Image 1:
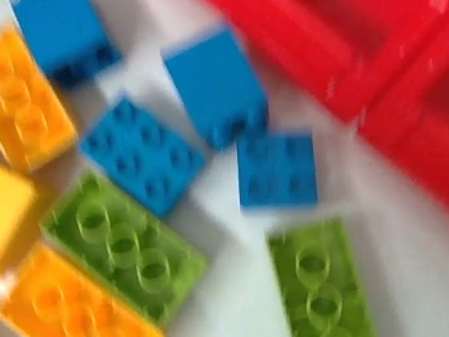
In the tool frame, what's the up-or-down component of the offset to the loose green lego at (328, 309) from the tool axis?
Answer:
8.2cm down
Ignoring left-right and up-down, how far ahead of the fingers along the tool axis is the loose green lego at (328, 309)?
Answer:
7.7cm
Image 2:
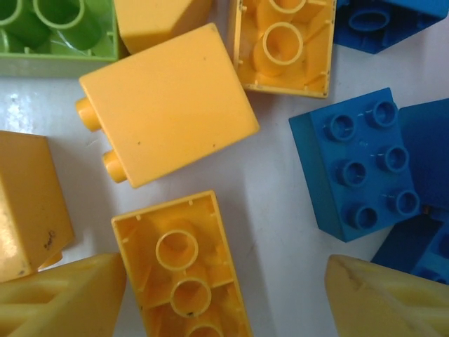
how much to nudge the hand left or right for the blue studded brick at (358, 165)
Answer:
4.5cm to the right
